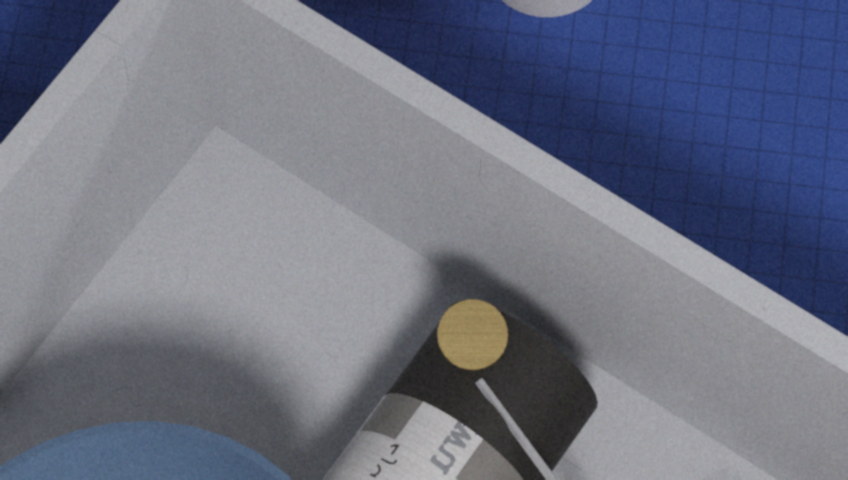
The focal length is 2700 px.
Tell me how far it is between point 486,385 and the coin located at 472,334. Answer in a sentence.

A string stretched from point 486,385 to the coin located at 472,334 would measure 0.017 m.

Tell me how far it is between point 278,22 and point 624,310. Answer in a sentence.

A string stretched from point 278,22 to point 624,310 would measure 0.147 m.

Tell me how far it is between point 384,159 and point 781,314. Answer in a sentence.

A string stretched from point 384,159 to point 781,314 would measure 0.155 m.

Tell me how far it is between point 825,404 and point 400,283. Answer in a sentence.

A string stretched from point 825,404 to point 400,283 would measure 0.177 m.

Is the coin located at 472,334 less than 1.6 m out from the lens?

Yep

In this picture, how far from the camera is point 486,385? Answer in a sentence.

Point 486,385 appears at a camera distance of 0.872 m.

What's the z-distance of point 825,404 from the camera? Answer in a sentence.

Point 825,404 is at a depth of 0.844 m.

Work out how far point 624,310 is from the camera's viewpoint. Answer in a sentence.

From the viewpoint of this photo, point 624,310 is 0.882 m away.

